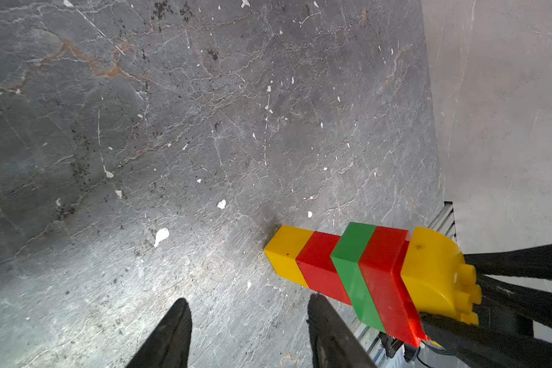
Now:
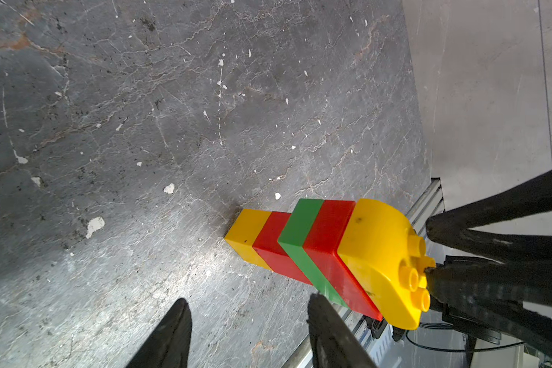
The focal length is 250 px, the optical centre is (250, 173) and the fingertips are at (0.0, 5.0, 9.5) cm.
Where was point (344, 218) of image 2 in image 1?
[399, 243]
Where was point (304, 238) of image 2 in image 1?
[358, 257]
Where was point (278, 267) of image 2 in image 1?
[315, 283]
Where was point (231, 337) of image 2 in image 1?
[264, 347]
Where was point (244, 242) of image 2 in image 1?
[287, 256]
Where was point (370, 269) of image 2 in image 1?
[431, 291]
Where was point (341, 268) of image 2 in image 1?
[395, 288]
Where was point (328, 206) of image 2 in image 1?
[381, 232]
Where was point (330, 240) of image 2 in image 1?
[387, 261]
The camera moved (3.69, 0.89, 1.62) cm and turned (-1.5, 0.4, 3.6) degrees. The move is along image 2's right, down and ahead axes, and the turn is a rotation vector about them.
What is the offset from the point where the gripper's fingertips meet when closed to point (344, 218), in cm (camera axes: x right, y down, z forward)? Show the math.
Match in image 1: (399, 243)
Lens distortion: small
Corrected for the turn = (399, 243) rotated by (1.5, -0.4, -3.6) degrees = (400, 226)
Shift in x = 400 - 344 = 56 px
Pixels from centre = 400 - 250 = 150 px
Depth = (focal length * move right - pixels from centre * move ahead) / shift = (250 * 3.69 - 150 * 1.62) / 56 = (922.5 - 243) / 56 = 679.5 / 56 = 12.1 cm
Right of the camera: about 4.5 cm
Down from the camera: about 2.0 cm
From the fingertips = (right, down, depth) - fingertips = (4.5, 2.0, 12.1) - (0.0, 5.0, 9.5) = (4.5, -3.0, 2.6) cm
Is that point where the fingertips would close? no
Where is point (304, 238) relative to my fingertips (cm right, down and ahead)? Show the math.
Match in image 1: (358, 257)
Lens distortion: small
Corrected for the turn = (358, 257) rotated by (1.5, -0.4, -3.6) degrees = (360, 243)
Shift in x = 360 - 304 = 56 px
Pixels from centre = 360 - 250 = 110 px
Depth = (focal length * move right - pixels from centre * move ahead) / shift = (250 * 3.69 - 110 * 1.62) / 56 = (922.5 - 178.2) / 56 = 744.3 / 56 = 13.3 cm
Right of the camera: about 2.9 cm
Down from the camera: about 3.2 cm
From the fingertips = (right, down, depth) - fingertips = (2.9, 3.2, 13.3) - (0.0, 5.0, 9.5) = (2.9, -1.8, 3.8) cm
Is that point where the fingertips would close? no
